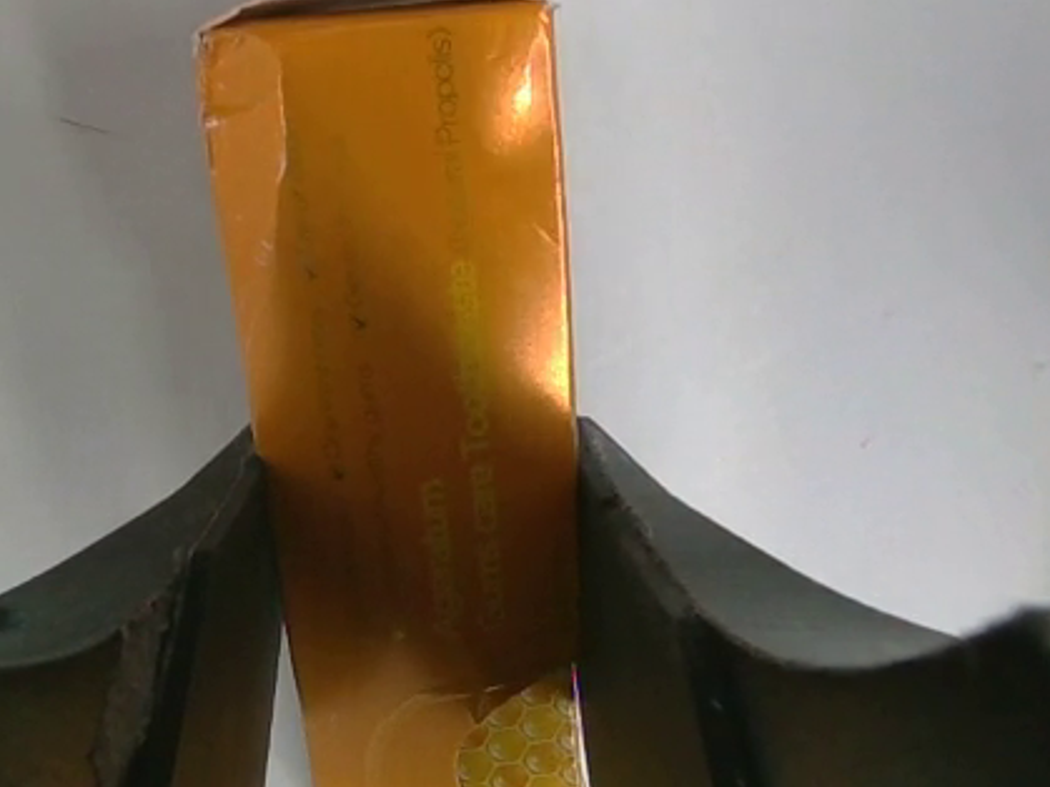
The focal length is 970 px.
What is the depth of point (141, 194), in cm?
16.2
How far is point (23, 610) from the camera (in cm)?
7.7
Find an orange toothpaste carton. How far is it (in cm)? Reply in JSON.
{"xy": [377, 121], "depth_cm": 10.3}
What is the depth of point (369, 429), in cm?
11.3
